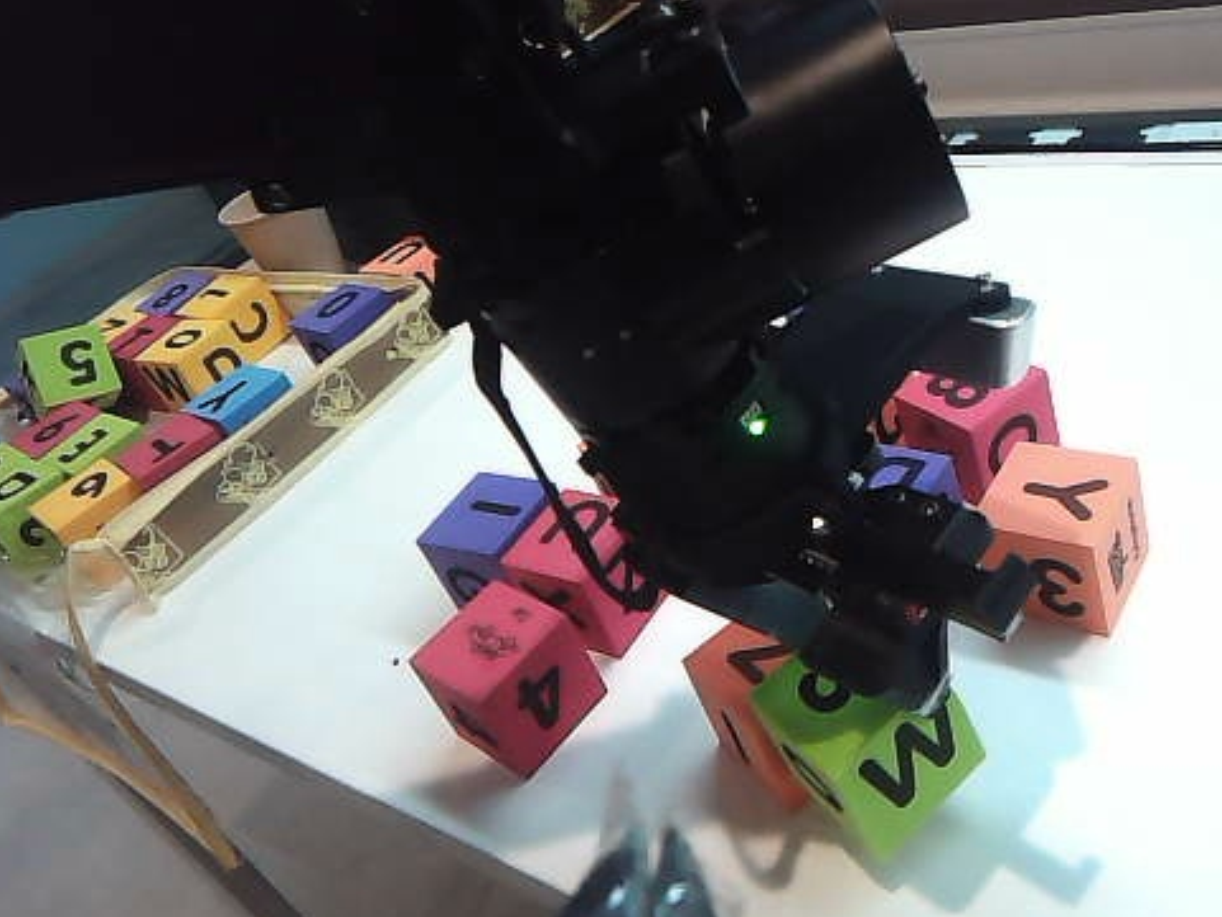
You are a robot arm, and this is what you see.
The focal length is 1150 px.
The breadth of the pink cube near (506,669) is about 6.9 cm.
